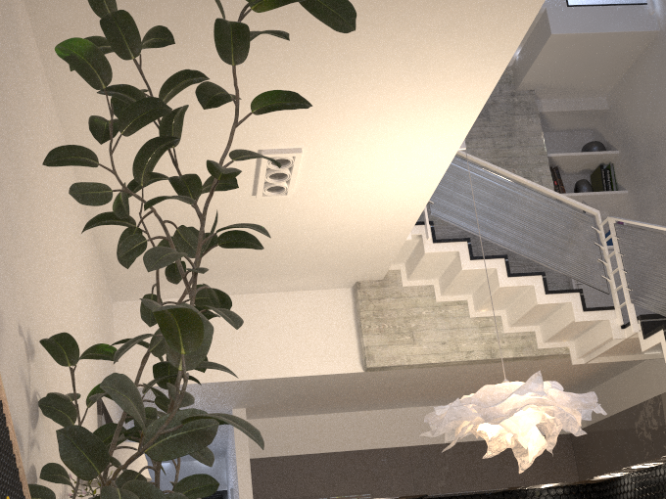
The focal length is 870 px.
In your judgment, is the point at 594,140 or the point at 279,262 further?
the point at 594,140

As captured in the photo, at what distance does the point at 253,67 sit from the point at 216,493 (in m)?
8.43

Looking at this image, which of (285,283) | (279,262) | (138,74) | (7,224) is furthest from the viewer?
(285,283)

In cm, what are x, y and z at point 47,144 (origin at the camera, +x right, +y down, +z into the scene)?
(-144, -53, 436)

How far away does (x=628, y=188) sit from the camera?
9023 mm

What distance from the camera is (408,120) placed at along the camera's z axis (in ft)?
17.8

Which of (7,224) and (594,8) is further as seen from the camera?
(594,8)

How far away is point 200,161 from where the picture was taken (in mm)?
5568

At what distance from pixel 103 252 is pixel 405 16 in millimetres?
3347

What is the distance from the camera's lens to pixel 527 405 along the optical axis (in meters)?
4.98

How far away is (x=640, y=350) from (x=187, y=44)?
537 centimetres

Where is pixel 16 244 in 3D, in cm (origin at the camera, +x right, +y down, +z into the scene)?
(-122, -2, 328)

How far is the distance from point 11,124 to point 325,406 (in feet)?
20.8

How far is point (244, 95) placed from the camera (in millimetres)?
4924

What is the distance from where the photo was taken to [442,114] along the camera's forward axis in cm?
541

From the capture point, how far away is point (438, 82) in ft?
16.6

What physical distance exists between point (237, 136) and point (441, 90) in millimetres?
1230

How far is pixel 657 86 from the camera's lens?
27.8 ft

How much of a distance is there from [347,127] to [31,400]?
2.77 m

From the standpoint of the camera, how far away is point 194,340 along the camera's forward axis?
2.02m

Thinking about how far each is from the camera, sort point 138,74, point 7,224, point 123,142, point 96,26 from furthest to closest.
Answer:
point 123,142, point 138,74, point 96,26, point 7,224

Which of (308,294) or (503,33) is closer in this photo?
(503,33)

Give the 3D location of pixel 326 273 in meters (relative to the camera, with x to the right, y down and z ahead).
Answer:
(-0.06, 0.22, 7.76)
